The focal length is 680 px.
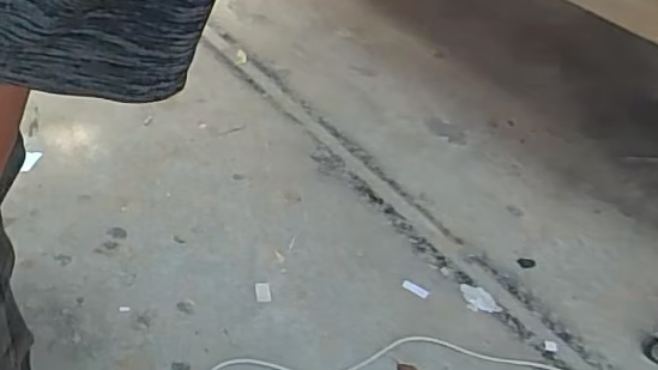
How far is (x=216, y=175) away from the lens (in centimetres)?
168.1

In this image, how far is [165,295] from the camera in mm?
1373

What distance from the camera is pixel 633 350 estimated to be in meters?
1.47

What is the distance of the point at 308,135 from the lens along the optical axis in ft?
6.12

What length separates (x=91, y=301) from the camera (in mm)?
1332

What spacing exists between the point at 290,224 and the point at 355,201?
0.20 metres

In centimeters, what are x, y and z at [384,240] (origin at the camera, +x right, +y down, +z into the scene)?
(11.5, 12.9, 162.2)

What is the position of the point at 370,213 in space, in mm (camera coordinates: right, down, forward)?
(89, 71, 1692)

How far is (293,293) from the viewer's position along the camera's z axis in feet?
4.77

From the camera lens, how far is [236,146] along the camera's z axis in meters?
1.79

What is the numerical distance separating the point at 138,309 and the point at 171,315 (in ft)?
0.23

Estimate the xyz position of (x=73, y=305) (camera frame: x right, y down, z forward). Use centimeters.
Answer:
(-52.1, 24.8, 131.0)

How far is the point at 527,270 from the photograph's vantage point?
1597mm

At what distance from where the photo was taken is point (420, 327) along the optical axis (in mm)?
1429
